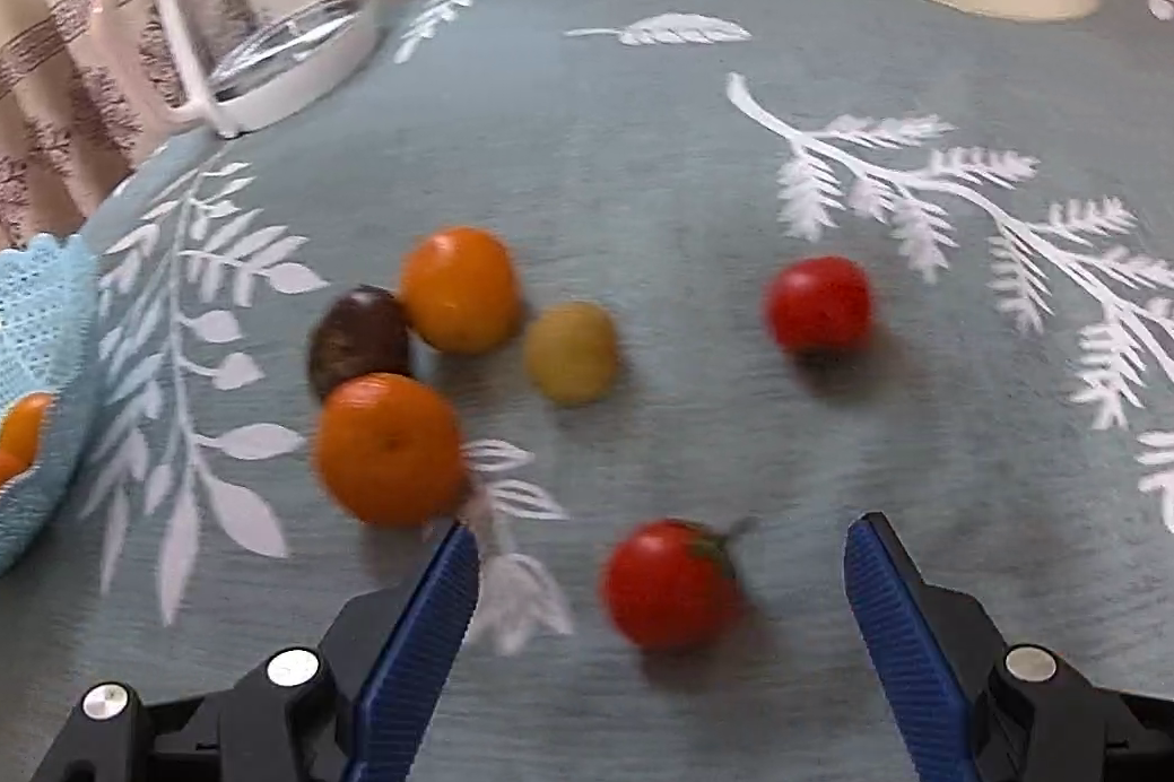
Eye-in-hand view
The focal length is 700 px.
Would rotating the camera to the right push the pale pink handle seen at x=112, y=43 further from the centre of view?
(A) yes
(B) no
A
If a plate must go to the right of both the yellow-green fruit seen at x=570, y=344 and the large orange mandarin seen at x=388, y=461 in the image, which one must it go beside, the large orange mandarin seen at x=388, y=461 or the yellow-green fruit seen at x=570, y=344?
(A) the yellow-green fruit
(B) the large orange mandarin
A
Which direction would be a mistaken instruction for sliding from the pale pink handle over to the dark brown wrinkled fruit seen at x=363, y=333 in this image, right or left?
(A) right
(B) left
B
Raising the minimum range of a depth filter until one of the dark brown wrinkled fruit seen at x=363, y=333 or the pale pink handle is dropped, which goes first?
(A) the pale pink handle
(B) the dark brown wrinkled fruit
B
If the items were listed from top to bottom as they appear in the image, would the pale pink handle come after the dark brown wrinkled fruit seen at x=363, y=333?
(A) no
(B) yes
A
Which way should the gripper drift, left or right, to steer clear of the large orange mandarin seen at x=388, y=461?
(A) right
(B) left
A
